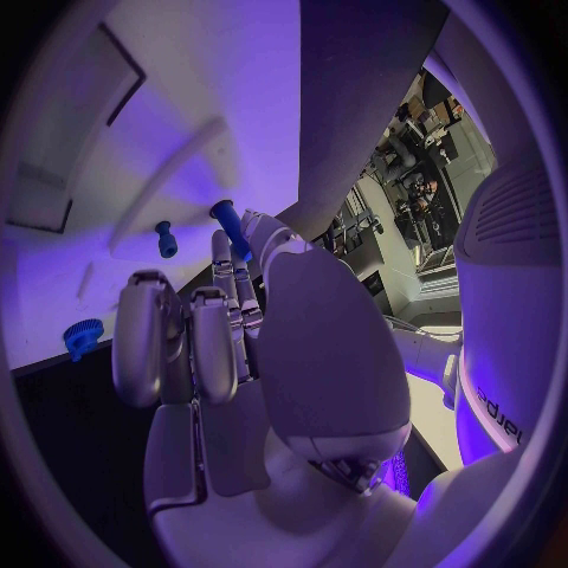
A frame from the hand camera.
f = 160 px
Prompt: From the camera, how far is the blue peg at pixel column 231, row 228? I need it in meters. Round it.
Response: 0.13 meters from the camera.

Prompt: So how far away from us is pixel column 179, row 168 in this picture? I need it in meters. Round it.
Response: It's 0.07 meters away.

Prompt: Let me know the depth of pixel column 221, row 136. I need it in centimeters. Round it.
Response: 7 centimeters.

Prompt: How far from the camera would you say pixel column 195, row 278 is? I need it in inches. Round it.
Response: 10 inches or so.

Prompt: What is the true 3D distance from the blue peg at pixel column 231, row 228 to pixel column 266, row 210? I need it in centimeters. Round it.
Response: That's roughly 8 centimeters.

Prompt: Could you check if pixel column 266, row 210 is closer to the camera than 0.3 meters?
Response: yes

